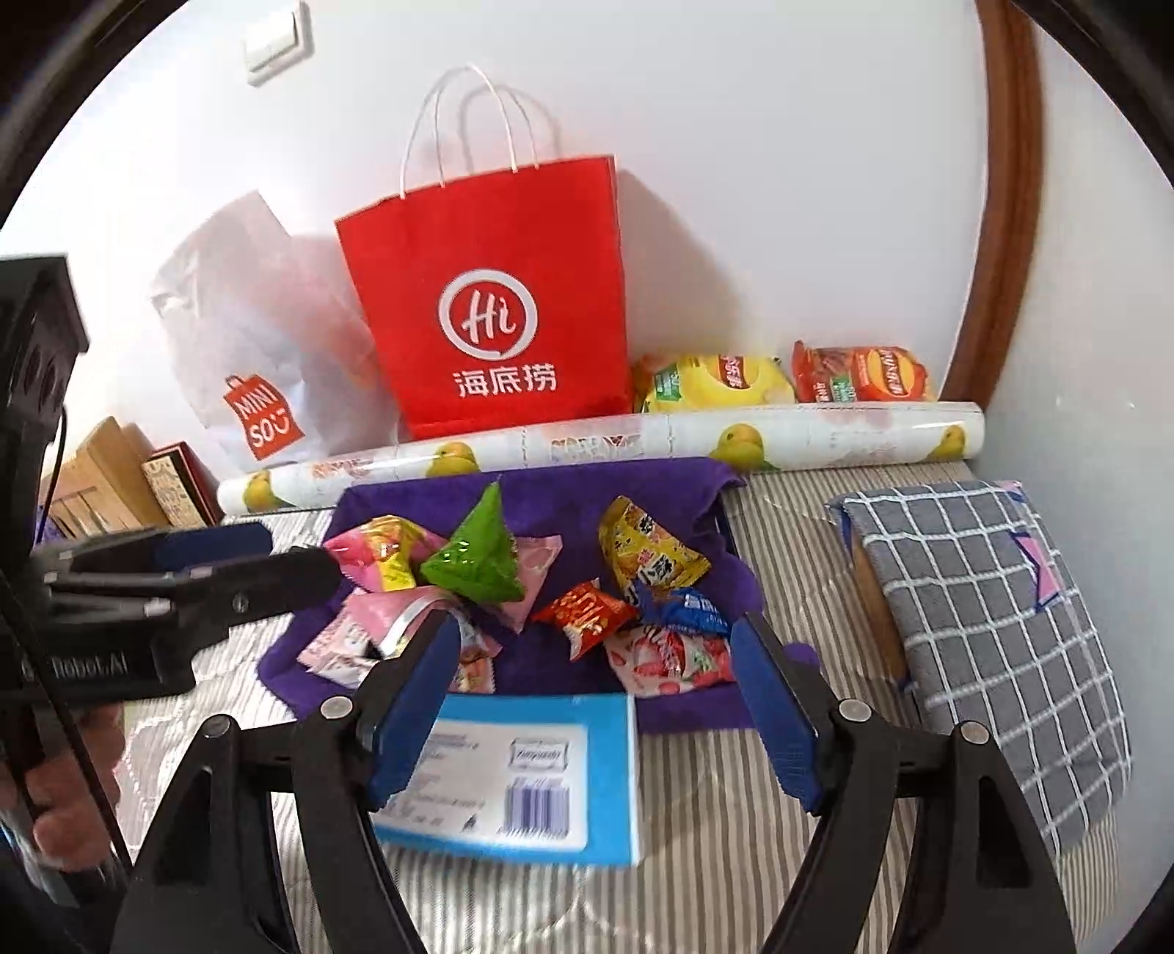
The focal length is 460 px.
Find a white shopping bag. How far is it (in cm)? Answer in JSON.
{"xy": [275, 362], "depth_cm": 32.9}
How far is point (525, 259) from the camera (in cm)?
31.1
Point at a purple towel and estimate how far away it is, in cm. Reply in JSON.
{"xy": [548, 501], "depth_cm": 38.1}
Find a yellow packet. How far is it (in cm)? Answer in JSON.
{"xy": [637, 548], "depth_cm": 29.9}
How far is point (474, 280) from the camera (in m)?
0.321
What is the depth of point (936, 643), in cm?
22.0
